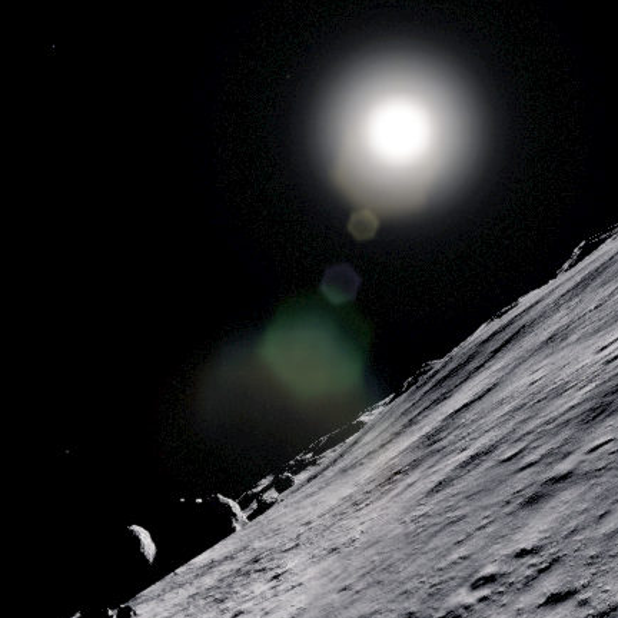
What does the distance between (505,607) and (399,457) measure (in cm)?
2952

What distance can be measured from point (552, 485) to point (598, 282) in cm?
3756

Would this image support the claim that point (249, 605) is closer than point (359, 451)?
Yes

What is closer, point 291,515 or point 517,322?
point 291,515

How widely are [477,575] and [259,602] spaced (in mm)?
14756

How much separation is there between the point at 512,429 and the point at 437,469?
16.5ft

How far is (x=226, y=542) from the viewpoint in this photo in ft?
200

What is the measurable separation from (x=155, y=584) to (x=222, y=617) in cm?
3831

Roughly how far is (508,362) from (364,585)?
99.8ft

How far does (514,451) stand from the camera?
16228mm

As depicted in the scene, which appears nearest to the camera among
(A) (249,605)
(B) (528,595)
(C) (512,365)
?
(B) (528,595)

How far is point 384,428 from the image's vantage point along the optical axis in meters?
70.4

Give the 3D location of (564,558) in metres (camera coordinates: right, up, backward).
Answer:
(4.60, -4.40, -8.36)

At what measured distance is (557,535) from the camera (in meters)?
9.21

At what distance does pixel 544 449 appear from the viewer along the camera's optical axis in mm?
14113

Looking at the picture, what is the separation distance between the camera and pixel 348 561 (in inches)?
733

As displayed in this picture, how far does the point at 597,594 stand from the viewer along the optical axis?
6941mm

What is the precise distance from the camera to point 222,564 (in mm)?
47538

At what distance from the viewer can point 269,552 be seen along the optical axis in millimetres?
35421

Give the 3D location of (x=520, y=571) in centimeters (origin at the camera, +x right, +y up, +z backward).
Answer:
(409, -495, -907)

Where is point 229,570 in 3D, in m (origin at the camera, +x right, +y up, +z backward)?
(-5.97, -20.67, -40.74)

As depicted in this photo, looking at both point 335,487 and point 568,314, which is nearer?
point 568,314

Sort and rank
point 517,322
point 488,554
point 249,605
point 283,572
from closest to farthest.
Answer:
point 488,554 < point 249,605 < point 283,572 < point 517,322
